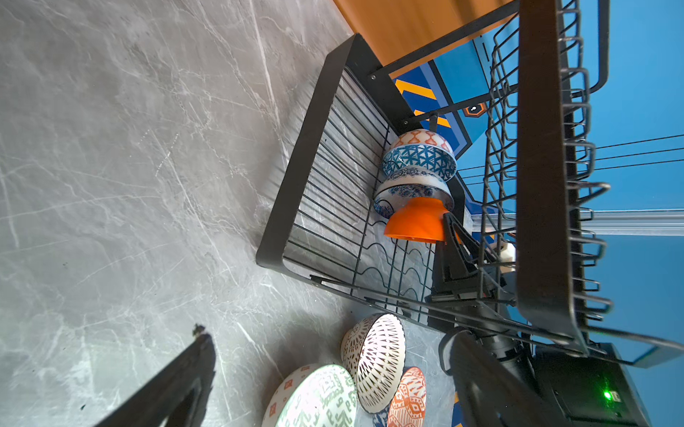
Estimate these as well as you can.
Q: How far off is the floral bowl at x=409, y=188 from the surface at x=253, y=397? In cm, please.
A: 30 centimeters.
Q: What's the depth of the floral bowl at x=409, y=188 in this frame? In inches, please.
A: 14 inches.
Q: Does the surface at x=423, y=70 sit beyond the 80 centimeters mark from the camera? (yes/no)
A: No.
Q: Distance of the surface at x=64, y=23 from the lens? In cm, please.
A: 17 centimeters.
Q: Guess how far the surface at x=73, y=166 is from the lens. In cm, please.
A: 17 centimeters.
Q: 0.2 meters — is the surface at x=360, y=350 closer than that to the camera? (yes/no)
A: No.
